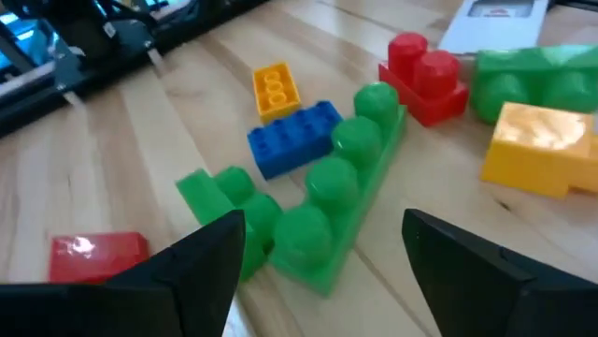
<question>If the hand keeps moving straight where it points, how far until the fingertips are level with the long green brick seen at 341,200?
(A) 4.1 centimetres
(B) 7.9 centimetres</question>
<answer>A</answer>
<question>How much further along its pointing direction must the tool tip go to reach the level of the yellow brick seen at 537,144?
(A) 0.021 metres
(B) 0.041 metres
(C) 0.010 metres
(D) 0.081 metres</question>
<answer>B</answer>
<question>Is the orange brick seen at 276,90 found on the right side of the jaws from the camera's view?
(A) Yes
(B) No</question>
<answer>B</answer>
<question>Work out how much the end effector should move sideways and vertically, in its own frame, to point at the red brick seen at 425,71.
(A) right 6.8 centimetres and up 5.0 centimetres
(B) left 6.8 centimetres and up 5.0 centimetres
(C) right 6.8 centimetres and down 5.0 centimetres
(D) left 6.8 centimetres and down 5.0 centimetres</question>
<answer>A</answer>
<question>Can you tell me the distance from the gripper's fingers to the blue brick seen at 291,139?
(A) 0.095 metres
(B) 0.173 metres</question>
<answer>A</answer>
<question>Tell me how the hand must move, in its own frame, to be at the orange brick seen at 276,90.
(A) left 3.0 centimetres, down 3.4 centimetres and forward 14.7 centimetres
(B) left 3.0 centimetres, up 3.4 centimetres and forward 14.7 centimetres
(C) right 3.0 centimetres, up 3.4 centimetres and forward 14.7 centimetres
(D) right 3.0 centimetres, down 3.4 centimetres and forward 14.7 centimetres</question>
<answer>B</answer>
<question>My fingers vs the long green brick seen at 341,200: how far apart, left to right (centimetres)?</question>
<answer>right 1.0 centimetres</answer>
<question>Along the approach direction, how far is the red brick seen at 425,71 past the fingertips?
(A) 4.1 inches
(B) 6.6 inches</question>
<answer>A</answer>
